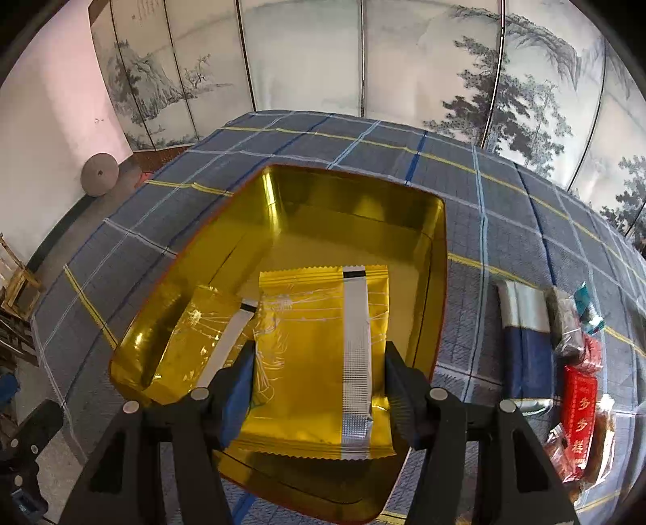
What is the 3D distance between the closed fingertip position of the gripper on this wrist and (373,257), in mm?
111

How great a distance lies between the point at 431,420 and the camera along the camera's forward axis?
0.213 feet

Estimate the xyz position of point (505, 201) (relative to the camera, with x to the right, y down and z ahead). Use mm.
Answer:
(269, -111, 268)

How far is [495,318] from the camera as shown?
6.68 inches

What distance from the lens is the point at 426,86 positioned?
0.626 meters

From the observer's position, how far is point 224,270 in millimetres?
211

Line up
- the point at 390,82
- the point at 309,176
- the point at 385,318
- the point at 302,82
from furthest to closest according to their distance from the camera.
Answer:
1. the point at 302,82
2. the point at 390,82
3. the point at 309,176
4. the point at 385,318

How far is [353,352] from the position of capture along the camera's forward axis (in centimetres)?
10.7

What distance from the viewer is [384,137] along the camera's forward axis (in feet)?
1.255

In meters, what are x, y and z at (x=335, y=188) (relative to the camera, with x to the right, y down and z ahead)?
(0.017, -0.087, 0.226)

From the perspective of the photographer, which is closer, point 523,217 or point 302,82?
point 523,217

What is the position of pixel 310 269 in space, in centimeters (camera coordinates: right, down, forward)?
(-0.4, -0.6, 14.1)

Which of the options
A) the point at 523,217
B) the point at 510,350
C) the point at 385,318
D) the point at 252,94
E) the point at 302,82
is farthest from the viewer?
the point at 252,94

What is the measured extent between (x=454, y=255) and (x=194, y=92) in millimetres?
1456

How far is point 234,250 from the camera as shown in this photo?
22.1 cm

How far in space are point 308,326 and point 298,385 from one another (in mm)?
28

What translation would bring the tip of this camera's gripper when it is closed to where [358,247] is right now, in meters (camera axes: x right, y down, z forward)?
(0.035, -0.065, 0.092)

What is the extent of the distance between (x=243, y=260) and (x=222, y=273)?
23 millimetres

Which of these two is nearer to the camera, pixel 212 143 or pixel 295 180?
pixel 295 180

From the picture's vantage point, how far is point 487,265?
0.203 m

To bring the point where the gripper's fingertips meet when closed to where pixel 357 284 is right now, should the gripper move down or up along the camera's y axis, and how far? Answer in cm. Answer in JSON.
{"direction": "up", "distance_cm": 3.4}

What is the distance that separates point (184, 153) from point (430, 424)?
556 mm

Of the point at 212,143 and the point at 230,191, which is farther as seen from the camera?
the point at 212,143

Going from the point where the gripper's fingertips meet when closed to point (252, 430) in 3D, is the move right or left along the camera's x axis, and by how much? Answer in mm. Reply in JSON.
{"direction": "left", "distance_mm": 29}

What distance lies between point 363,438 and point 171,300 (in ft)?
0.505

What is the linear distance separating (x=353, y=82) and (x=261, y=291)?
39.12 inches

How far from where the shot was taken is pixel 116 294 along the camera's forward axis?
0.670 ft
